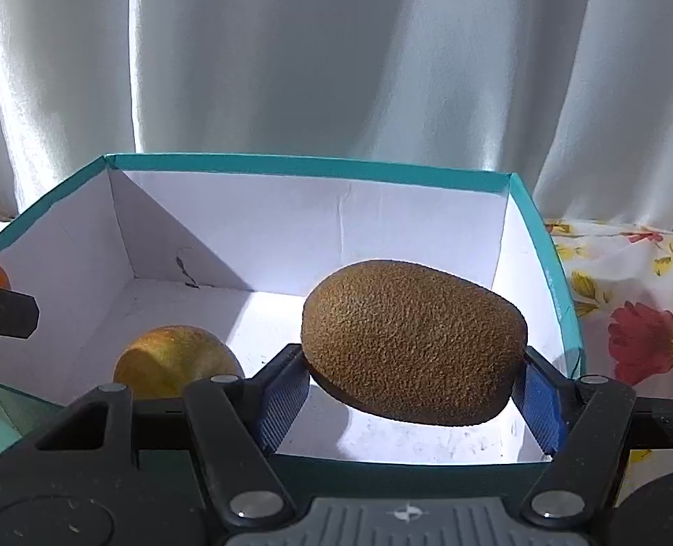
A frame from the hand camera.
camera to the teal box seen at (559, 292) distance pls
[A] 20.0 centimetres [B] 9.4 centimetres
[A] 20.0 centimetres
camera to the brown kiwi seen at (411, 343) distance pls
[A] 36.7 centimetres [B] 12.0 centimetres [C] 21.0 centimetres [D] 64.3 centimetres
[B] 12.0 centimetres
camera to the spot at (239, 252) distance pls
[A] 36.1 centimetres [B] 18.5 centimetres
[A] 36.1 centimetres
camera to the apple seen at (175, 360) distance pls
[A] 36.2 centimetres [B] 9.9 centimetres [C] 15.2 centimetres [D] 23.5 centimetres
[D] 23.5 centimetres
camera to the spot at (659, 47) distance pls
[A] 16.0 centimetres [B] 31.0 centimetres
[B] 31.0 centimetres
camera to the spot at (233, 80) distance pls
[A] 12.3 centimetres [B] 21.4 centimetres [C] 37.3 centimetres [D] 65.0 centimetres
[C] 37.3 centimetres
What is the depth value of the spot at (420, 374)?
[A] 11.9 centimetres [B] 8.3 centimetres
[A] 11.9 centimetres
